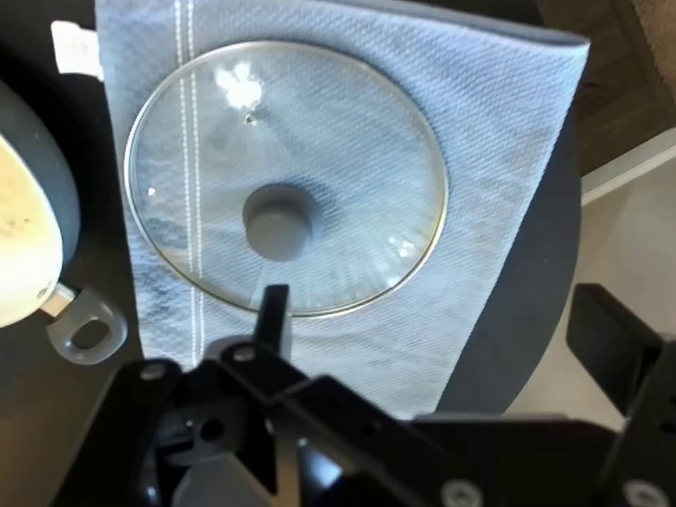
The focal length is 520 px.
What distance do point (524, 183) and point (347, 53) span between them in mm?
176

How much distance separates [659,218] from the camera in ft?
3.562

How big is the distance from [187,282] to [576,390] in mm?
748

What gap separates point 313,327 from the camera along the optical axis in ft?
1.734

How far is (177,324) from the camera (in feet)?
1.744

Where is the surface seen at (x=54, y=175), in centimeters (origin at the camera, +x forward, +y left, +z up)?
(38.3, 21.0, 5.8)

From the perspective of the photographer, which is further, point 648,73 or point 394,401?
point 648,73

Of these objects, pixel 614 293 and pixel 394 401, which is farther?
pixel 614 293

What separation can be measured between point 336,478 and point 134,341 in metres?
0.522

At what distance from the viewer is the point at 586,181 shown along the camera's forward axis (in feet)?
4.258

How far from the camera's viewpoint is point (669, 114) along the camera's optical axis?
1.239 m

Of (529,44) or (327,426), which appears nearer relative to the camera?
(327,426)

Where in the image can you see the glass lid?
(347, 162)

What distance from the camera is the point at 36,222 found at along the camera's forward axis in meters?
0.463

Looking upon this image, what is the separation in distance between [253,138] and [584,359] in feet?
1.021

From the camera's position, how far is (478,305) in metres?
0.504

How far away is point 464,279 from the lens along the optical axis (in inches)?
19.15

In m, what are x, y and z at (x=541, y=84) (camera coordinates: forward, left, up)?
(0.366, -0.144, 0.120)

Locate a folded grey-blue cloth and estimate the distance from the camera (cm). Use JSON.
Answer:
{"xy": [389, 360], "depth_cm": 55.7}
